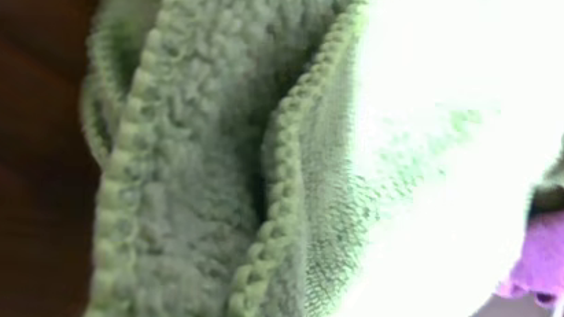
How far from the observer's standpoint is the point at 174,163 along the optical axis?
6.9cm

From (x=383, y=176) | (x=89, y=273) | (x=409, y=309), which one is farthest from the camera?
(x=409, y=309)

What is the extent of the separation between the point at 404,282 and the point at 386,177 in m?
0.035

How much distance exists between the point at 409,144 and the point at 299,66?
0.044m

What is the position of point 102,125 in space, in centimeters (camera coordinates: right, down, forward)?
(-3.4, -0.6, 8.1)

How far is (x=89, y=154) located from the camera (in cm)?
8.7

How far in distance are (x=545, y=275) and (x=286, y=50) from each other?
0.371 metres

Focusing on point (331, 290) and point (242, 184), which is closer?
point (242, 184)

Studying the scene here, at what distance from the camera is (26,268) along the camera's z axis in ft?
0.267

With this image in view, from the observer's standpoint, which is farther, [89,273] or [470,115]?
[470,115]

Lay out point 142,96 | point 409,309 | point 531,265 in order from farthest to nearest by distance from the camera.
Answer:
1. point 531,265
2. point 409,309
3. point 142,96

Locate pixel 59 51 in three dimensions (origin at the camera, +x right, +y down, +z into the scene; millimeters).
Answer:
(-41, -20, 79)

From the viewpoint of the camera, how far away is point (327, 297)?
10.9 cm

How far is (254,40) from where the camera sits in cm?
8.3

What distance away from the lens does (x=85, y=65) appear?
0.275 ft

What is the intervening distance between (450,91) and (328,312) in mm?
66

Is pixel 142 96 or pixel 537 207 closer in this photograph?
pixel 142 96

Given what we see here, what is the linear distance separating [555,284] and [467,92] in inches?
12.79

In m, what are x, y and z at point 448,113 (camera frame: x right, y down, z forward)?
(0.044, -0.012, 0.124)

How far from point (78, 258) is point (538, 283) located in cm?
38.8

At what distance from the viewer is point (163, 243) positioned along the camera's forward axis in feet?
0.211

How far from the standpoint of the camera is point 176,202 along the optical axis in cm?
6.8

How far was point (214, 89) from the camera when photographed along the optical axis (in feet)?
0.252
